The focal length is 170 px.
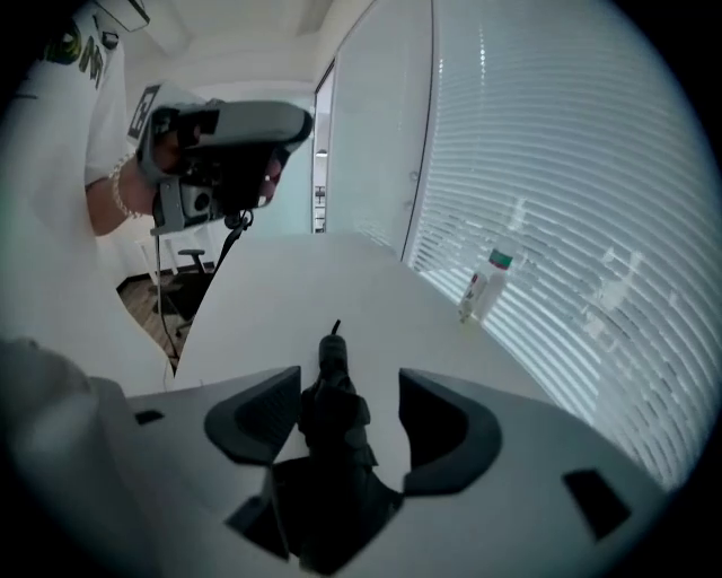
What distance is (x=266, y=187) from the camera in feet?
0.444

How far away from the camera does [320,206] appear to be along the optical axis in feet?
7.227

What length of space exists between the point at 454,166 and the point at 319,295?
1.627ft

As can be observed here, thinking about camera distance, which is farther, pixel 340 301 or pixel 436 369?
pixel 340 301

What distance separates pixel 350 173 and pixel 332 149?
464 millimetres

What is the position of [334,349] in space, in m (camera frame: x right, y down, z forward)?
(-0.035, 0.082, 0.213)

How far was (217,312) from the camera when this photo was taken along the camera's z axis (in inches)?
10.94

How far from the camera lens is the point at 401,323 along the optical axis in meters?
0.321

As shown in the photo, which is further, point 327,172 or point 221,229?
point 221,229

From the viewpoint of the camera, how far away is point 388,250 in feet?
2.085

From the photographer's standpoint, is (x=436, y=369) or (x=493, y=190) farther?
(x=493, y=190)

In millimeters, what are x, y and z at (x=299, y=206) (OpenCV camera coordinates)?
(-832, -1086, 2105)

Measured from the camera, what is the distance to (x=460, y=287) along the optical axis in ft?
1.431

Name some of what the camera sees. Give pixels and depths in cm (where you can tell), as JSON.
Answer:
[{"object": "bottle", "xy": [487, 283], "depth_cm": 26.9}, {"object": "umbrella", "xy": [333, 422]}]

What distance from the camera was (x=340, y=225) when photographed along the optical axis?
126.9cm

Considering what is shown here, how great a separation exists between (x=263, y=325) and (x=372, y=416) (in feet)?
0.752

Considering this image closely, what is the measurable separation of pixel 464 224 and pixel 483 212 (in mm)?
63

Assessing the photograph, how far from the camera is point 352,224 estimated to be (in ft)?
3.454
